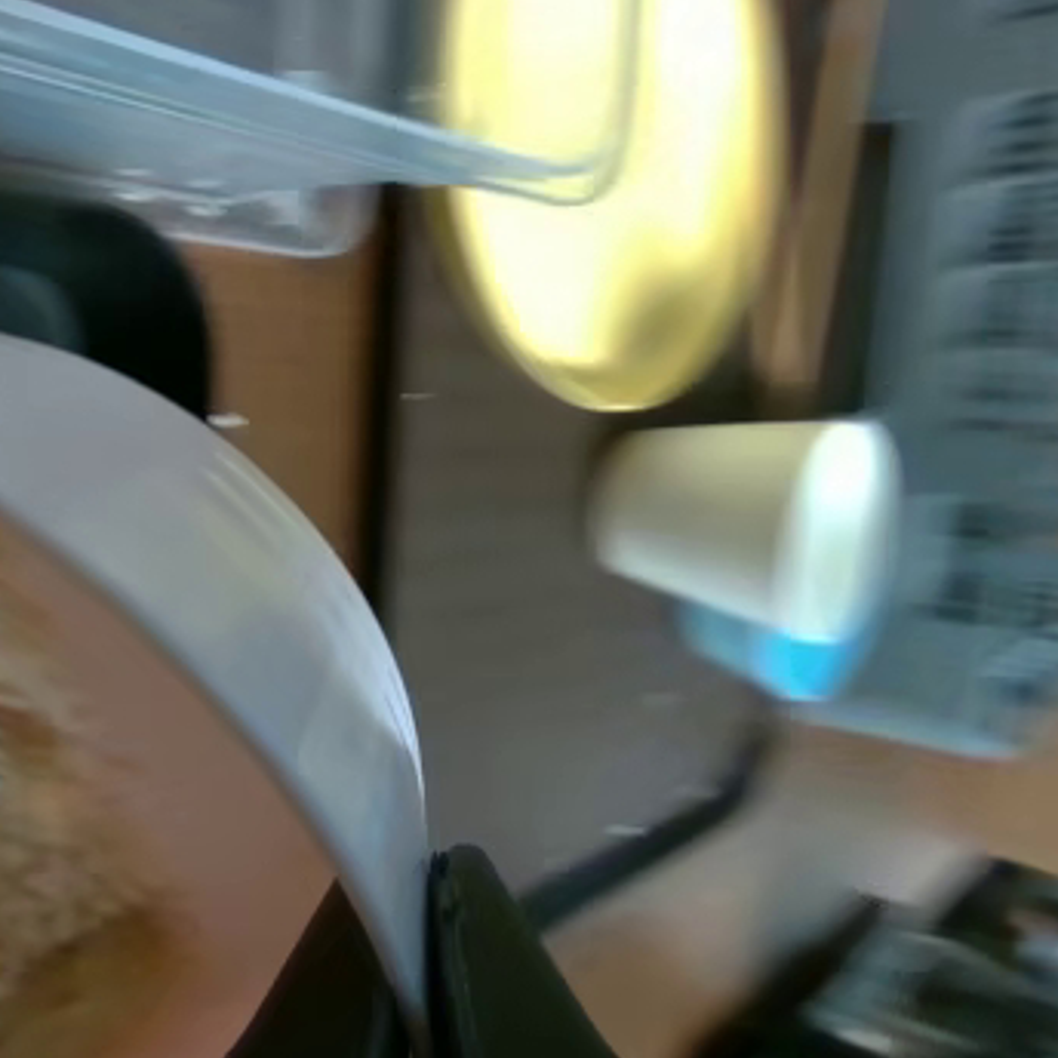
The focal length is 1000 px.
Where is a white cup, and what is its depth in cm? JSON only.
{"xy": [742, 512], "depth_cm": 33.0}
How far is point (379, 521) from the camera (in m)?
0.304
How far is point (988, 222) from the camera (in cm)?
49.0
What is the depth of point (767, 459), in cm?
33.3
